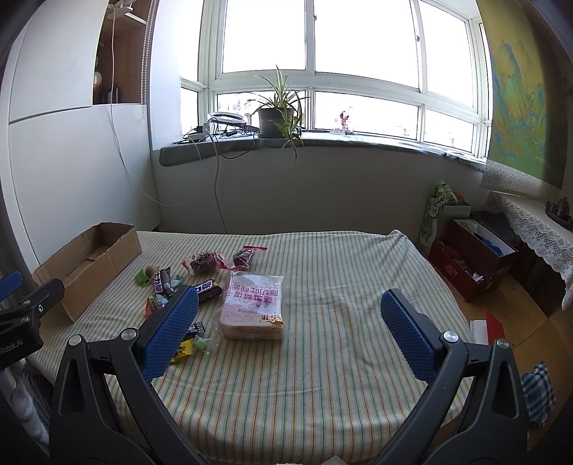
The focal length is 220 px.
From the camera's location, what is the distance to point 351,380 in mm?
191

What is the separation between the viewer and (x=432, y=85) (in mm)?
1188

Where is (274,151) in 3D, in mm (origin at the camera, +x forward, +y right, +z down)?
(738, -45, -258)

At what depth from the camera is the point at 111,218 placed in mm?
539

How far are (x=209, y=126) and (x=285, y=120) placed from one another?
1.090 feet

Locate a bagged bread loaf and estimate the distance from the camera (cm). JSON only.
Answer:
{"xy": [254, 306], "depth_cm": 25.1}

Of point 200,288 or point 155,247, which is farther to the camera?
point 155,247

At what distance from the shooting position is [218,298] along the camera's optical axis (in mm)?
316

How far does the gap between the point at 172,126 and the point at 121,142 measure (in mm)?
364

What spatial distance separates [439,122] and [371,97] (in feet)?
2.08

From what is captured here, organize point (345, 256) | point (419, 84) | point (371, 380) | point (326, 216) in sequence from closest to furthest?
point (371, 380) < point (345, 256) < point (326, 216) < point (419, 84)

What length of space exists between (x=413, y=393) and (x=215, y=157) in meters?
0.83

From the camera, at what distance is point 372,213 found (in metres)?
0.84

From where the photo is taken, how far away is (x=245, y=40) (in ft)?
3.67

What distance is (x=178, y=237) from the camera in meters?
0.48

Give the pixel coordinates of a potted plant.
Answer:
(278, 118)

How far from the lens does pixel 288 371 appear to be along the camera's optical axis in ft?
0.68

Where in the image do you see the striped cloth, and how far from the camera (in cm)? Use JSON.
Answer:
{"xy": [340, 272], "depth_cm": 37.1}

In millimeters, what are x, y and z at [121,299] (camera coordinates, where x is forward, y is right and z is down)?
(283, -284, 126)

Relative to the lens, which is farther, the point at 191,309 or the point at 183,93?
the point at 183,93
